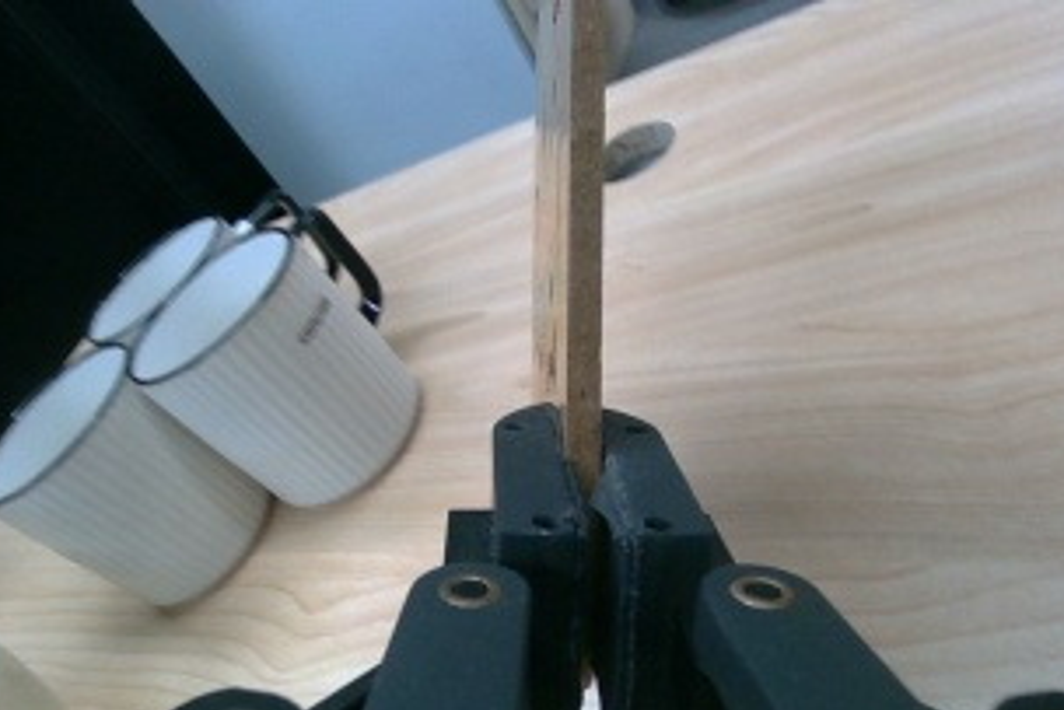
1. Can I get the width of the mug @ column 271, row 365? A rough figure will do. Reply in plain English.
The span of the mug @ column 271, row 365 from edge to edge is 8 cm.
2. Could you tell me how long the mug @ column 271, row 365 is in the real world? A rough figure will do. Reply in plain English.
Measured end to end, the mug @ column 271, row 365 is approximately 12 cm.
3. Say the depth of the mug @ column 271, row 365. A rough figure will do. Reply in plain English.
The distance between the camera and the mug @ column 271, row 365 comes out to 29 cm.
